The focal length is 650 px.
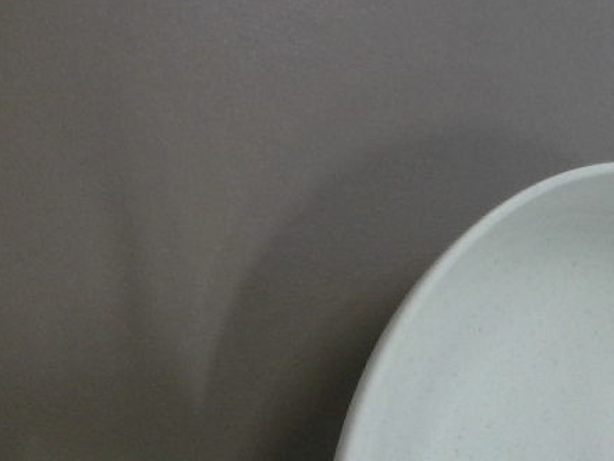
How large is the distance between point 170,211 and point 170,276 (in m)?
0.017

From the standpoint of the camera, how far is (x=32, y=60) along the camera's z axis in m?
0.158

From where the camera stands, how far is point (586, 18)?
0.235 metres

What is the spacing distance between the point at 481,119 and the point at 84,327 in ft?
0.450

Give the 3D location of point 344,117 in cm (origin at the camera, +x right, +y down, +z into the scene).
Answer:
(1.1, -3.3, 19.0)

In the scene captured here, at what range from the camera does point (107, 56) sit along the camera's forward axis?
165 mm

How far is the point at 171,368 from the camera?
16.2 cm

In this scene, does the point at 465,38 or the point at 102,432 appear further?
the point at 465,38

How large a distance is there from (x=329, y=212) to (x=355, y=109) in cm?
3.3

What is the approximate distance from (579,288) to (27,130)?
0.164 metres

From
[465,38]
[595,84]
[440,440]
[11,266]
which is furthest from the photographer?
[595,84]

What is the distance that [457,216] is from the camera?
206 mm

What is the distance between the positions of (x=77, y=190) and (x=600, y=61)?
0.187 metres

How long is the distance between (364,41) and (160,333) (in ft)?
0.343

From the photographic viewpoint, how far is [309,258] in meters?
0.181

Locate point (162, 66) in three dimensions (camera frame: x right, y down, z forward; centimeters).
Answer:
(-3.8, -4.3, 16.9)

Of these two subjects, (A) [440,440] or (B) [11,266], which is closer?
(B) [11,266]

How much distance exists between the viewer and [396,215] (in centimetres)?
19.5

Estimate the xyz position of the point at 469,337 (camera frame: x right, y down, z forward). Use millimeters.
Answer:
(46, 30, 185)

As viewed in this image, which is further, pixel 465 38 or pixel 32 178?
pixel 465 38

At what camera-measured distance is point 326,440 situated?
0.593 feet

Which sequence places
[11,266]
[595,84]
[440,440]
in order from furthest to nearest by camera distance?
1. [595,84]
2. [440,440]
3. [11,266]

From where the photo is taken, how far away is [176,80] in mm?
170
